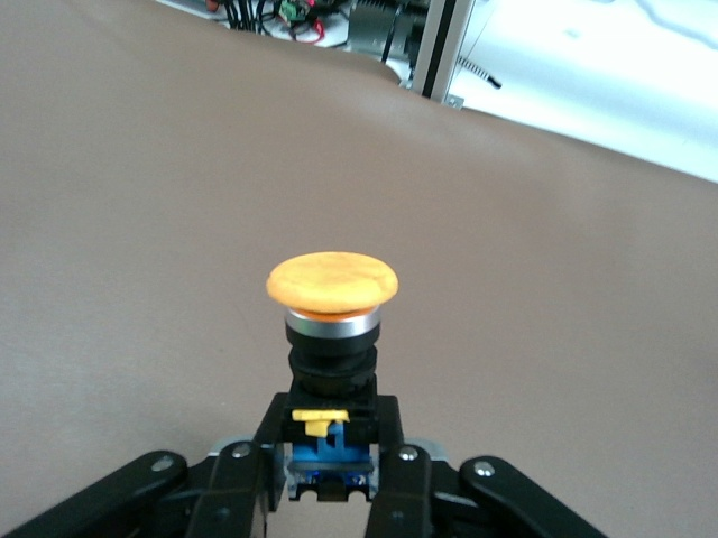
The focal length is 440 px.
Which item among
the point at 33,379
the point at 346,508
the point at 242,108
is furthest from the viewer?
the point at 242,108

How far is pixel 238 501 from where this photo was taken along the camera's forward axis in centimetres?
9.0

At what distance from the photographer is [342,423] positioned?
0.126 metres

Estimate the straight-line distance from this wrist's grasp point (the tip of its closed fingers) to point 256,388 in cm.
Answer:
13.3

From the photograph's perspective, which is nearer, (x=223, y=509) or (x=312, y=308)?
(x=223, y=509)

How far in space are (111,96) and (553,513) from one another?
1.720 ft

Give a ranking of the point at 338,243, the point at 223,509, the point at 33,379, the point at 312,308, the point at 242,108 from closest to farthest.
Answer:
1. the point at 223,509
2. the point at 312,308
3. the point at 33,379
4. the point at 338,243
5. the point at 242,108

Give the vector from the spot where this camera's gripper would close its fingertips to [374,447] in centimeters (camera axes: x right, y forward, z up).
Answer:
(1.4, -3.2, 0.9)

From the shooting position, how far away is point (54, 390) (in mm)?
267

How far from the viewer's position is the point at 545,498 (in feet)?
0.327

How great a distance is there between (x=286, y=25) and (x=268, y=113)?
0.213m

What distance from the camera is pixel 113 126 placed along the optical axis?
16.63 inches

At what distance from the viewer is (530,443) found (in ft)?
0.928

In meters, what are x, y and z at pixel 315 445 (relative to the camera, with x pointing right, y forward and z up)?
(-0.014, 0.129, -0.051)

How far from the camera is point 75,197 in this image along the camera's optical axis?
362 millimetres

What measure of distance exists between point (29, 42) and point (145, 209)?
0.314m

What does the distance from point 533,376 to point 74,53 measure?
0.582 m

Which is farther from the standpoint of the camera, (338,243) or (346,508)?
(338,243)

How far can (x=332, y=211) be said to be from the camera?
0.386 meters

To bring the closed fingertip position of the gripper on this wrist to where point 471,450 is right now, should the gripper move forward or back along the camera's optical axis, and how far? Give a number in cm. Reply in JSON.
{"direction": "forward", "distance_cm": 11.2}

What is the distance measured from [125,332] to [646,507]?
355mm

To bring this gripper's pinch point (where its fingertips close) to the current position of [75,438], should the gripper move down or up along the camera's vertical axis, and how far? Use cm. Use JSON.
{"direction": "down", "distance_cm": 3.4}

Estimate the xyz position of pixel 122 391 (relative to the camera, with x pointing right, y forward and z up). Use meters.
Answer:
(-0.151, 0.271, -0.074)

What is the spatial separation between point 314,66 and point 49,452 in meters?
0.466

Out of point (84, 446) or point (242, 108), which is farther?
point (242, 108)

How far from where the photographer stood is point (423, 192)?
0.414m

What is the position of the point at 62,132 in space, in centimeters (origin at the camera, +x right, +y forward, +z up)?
(-28.5, 40.9, 13.4)
